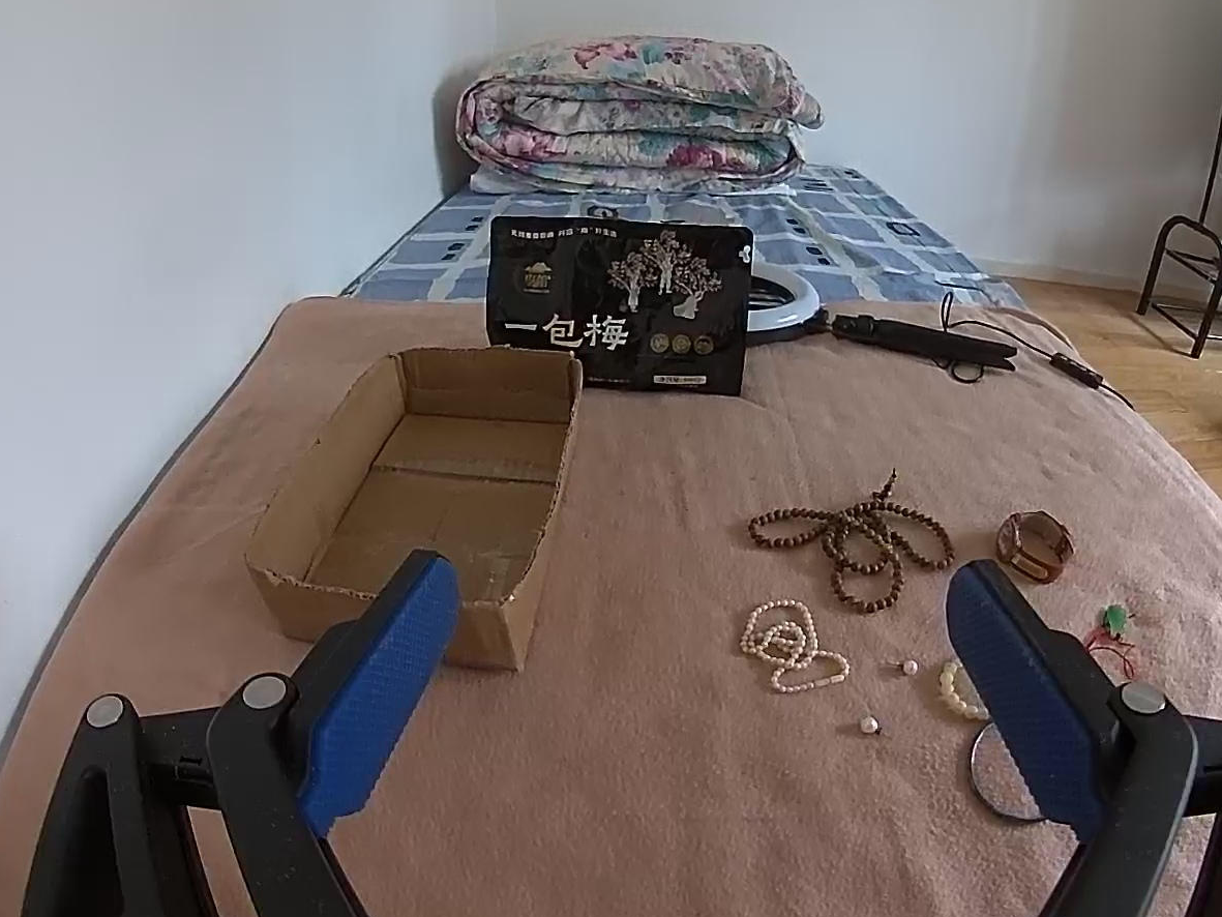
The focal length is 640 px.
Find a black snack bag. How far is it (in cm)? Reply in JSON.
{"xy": [650, 302], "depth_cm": 55.9}
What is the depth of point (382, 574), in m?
0.355
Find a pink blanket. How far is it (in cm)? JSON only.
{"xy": [673, 817], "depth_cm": 24.9}
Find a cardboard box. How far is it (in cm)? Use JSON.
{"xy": [443, 452], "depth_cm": 47.0}
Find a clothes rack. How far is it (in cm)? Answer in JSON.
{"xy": [1208, 265], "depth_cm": 158.4}
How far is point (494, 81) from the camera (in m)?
1.102
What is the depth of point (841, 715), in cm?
30.2
